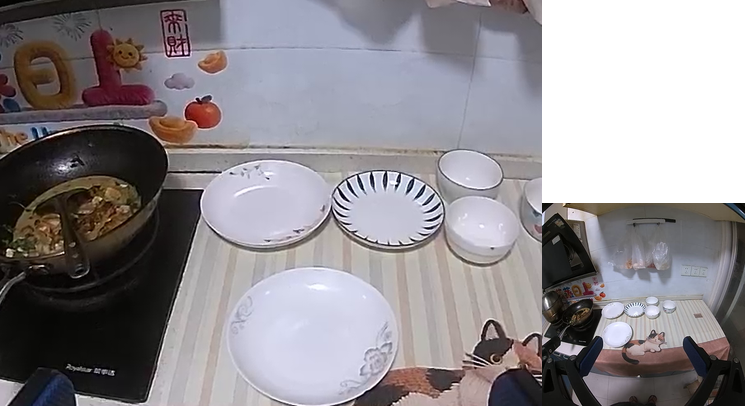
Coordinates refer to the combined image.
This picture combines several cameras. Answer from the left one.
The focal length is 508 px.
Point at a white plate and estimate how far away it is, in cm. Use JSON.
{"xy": [265, 203], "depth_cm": 84.0}
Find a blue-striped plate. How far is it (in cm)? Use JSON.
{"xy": [387, 210], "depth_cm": 81.6}
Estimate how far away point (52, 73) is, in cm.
80.1
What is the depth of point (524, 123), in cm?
80.7
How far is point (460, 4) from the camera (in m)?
0.678
